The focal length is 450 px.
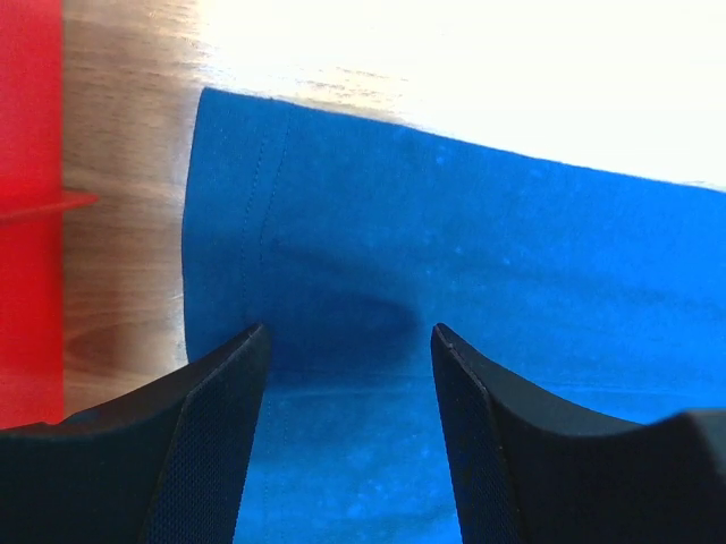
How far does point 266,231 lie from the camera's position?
0.140m

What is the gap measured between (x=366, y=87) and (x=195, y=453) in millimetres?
115

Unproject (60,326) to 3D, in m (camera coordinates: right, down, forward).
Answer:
(-0.099, 0.016, 0.143)

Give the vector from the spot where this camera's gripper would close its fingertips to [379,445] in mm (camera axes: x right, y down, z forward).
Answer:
(12, 47, 22)

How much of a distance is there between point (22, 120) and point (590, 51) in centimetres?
16.8

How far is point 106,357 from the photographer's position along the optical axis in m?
0.153

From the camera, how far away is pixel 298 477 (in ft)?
0.562

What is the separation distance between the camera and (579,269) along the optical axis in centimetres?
15.9

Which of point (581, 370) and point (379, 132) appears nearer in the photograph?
point (379, 132)

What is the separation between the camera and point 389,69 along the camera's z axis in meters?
0.140

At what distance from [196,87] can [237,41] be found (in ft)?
0.061

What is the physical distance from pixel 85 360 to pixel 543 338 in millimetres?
163

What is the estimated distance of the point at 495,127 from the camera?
0.491 feet

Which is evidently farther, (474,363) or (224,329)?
(224,329)

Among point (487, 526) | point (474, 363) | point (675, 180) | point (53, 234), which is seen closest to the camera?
point (487, 526)

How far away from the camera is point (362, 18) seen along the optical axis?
0.135m

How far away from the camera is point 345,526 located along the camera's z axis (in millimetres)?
181

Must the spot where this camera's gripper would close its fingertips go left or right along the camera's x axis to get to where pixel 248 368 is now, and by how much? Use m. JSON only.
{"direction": "left", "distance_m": 0.026}

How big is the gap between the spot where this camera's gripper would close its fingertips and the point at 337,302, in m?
0.011

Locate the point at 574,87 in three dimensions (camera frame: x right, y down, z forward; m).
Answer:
(0.071, -0.064, 0.149)

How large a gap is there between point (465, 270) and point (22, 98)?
0.433 ft

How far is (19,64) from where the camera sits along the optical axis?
10.4 centimetres

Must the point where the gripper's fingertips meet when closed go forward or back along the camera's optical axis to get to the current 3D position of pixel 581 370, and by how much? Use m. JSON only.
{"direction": "forward", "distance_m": 0.022}

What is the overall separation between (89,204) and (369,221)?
88 millimetres

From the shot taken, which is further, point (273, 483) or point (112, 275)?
point (273, 483)

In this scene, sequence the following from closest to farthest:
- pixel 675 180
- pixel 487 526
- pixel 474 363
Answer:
1. pixel 487 526
2. pixel 474 363
3. pixel 675 180

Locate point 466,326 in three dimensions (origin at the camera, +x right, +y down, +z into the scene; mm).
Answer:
(36, 18, 158)
